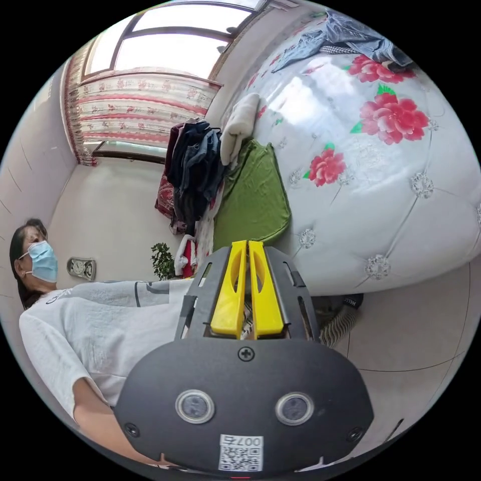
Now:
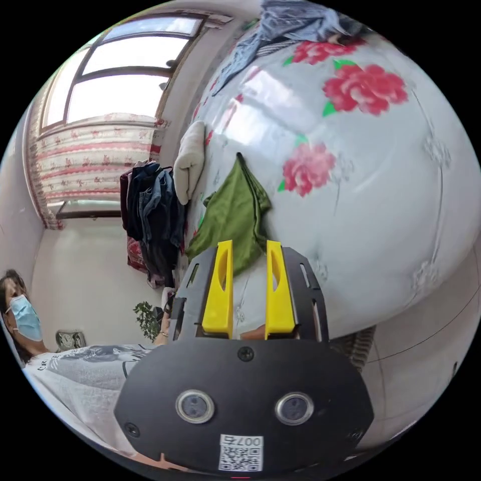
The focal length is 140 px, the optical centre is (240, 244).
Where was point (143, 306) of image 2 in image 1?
[161, 246]
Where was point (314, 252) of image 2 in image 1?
[311, 225]
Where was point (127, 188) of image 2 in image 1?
[176, 140]
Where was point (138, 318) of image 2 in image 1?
[153, 256]
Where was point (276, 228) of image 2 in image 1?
[293, 203]
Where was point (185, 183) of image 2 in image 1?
[230, 147]
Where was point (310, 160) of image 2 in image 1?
[330, 162]
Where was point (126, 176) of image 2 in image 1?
[177, 128]
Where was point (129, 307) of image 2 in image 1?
[147, 246]
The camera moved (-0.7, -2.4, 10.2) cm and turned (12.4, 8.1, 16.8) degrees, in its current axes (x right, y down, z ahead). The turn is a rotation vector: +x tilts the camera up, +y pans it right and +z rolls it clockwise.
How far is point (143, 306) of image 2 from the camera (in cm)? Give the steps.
In image 1: (161, 246)
Lens distortion: too large to triangulate
Depth ≈ 127.4 cm
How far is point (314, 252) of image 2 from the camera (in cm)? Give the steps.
In image 1: (311, 225)
Lens distortion: too large to triangulate
Depth ≈ 17.4 cm
